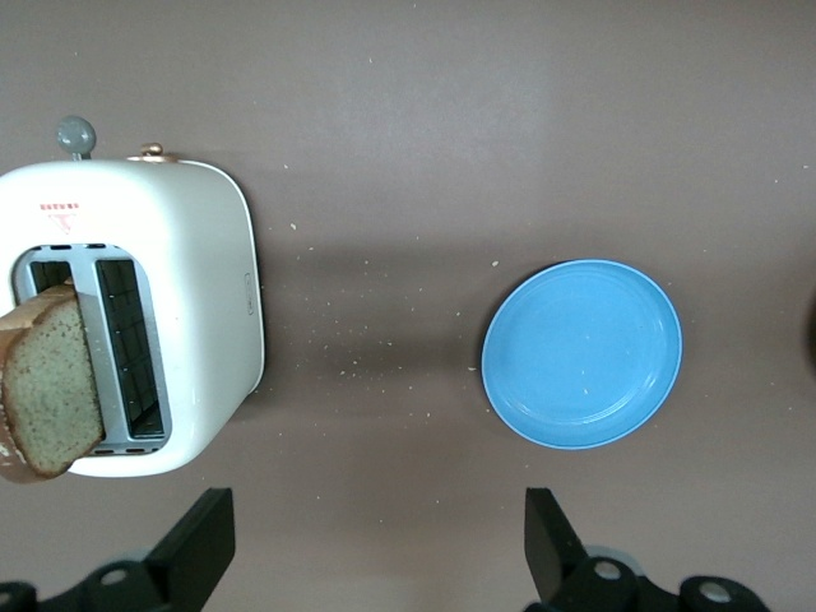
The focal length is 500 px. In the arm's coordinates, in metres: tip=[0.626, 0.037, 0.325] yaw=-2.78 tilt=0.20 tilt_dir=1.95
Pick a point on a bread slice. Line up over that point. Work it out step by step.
Bread slice: at (49, 402)
Spot straight below the gripper: (399, 278)
Offset right in the image ~ -0.209 m
Offset up in the image ~ -0.025 m
Image right, in the arm's axes = (cos(yaw), sin(yaw)) = (cos(-2.78), sin(-2.78)) = (-0.935, -0.354)
Image up, in the arm's axes = (-sin(yaw), cos(yaw)) = (0.354, -0.935)
Move = offset right * image right + offset up * image up = -0.209 * (-0.935, -0.354) + (-0.025) * (0.354, -0.935) = (0.187, 0.097) m
Goal = tip + move = (0.626, 0.037) + (0.187, 0.097) = (0.813, 0.134) m
Distance to move = sqrt(0.187**2 + 0.097**2) = 0.211 m
Lined up before the move (within 0.02 m)? 0.211 >= 0.02, so no
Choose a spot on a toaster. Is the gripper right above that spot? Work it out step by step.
Toaster: at (148, 230)
Spot straight below the gripper: (399, 278)
Offset right in the image ~ -0.153 m
Offset up in the image ~ 0.072 m
Image right, in the arm's axes = (cos(yaw), sin(yaw)) = (cos(-2.78), sin(-2.78)) = (-0.935, -0.354)
Image up, in the arm's axes = (-sin(yaw), cos(yaw)) = (0.354, -0.935)
Move = offset right * image right + offset up * image up = -0.153 * (-0.935, -0.354) + 0.072 * (0.354, -0.935) = (0.169, -0.013) m
Goal = tip + move = (0.626, 0.037) + (0.169, -0.013) = (0.795, 0.024) m
Distance to move = sqrt(0.169**2 + (-0.013)**2) = 0.169 m
Lined up (within 0.02 m)? 0.169 >= 0.02, so no
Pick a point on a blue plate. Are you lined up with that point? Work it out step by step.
Blue plate: at (582, 353)
Spot straight below the gripper: (399, 278)
Offset right in the image ~ 0.182 m
Offset up in the image ~ -0.081 m
Image right, in the arm's axes = (cos(yaw), sin(yaw)) = (cos(-2.78), sin(-2.78)) = (-0.935, -0.354)
Image up, in the arm's axes = (-sin(yaw), cos(yaw)) = (0.354, -0.935)
Move = offset right * image right + offset up * image up = 0.182 * (-0.935, -0.354) + (-0.081) * (0.354, -0.935) = (-0.199, 0.011) m
Goal = tip + move = (0.626, 0.037) + (-0.199, 0.011) = (0.427, 0.048) m
Distance to move = sqrt((-0.199)**2 + 0.011**2) = 0.199 m
Lined up (within 0.02 m)? 0.199 >= 0.02, so no
